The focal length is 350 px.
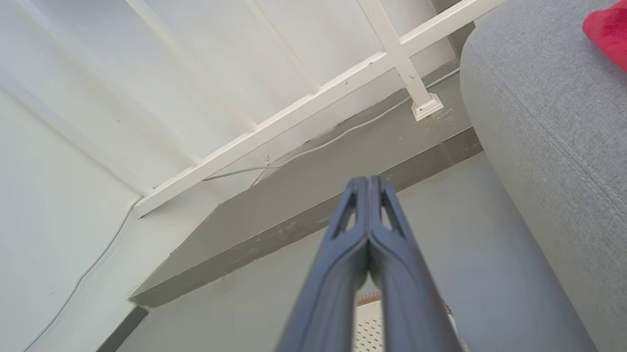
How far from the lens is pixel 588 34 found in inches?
9.63

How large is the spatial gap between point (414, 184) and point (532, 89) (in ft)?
1.649

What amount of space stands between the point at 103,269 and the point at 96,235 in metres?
0.106

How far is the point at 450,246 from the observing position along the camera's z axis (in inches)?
24.45

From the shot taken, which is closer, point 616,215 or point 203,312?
point 616,215

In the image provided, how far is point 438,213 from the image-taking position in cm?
68.5

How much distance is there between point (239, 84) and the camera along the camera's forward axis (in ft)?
3.557

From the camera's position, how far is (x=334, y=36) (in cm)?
97.0

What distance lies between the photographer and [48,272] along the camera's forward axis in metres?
0.979

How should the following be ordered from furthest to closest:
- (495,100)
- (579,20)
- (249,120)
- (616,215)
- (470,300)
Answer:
(249,120) → (470,300) → (495,100) → (579,20) → (616,215)

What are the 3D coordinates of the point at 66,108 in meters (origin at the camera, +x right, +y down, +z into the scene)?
(-0.624, -0.174, 0.929)

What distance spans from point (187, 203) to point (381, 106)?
2.229ft

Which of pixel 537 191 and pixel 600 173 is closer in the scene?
pixel 600 173

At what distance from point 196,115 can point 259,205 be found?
0.358m

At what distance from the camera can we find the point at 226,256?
0.971 m

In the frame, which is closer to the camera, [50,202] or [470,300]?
[470,300]

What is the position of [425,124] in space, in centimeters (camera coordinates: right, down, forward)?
(26.8, -12.1, 79.0)

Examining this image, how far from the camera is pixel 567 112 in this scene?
0.809 ft

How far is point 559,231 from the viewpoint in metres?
0.257

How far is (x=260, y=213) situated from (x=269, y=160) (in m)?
0.255

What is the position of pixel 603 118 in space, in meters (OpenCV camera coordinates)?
(0.206, -0.040, 0.217)

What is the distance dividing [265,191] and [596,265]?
0.906 metres

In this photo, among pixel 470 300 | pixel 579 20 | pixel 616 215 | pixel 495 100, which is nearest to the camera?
pixel 616 215
